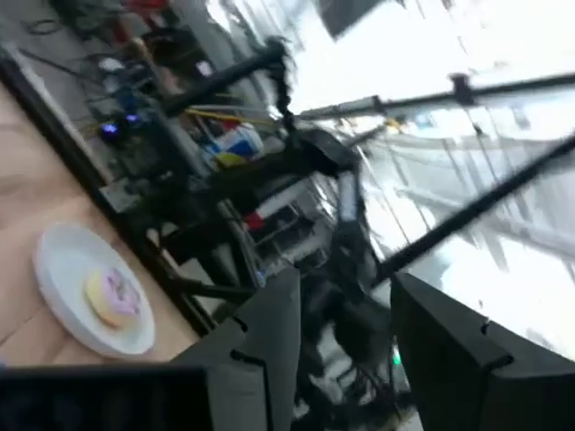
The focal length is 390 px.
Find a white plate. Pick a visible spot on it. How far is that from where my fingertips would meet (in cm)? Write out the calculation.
Where the fingertips would meet: pixel (352, 288), depth: about 11.0 cm
White plate: pixel (74, 253), depth: about 40.5 cm
Ahead = object depth - fingertip depth = 40.5 - 11.0 = 29.5 cm
Right of the fingertips: about -26.4 cm
Down from the fingertips: about 1.5 cm
Distance = sqrt(ahead^2 + right^2 + down^2) = sqrt(29.5^2 + (-26.4)^2 + 1.5^2) = 39.6 cm
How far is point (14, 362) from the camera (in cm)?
27.5
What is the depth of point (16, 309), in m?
0.301
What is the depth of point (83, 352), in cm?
34.4
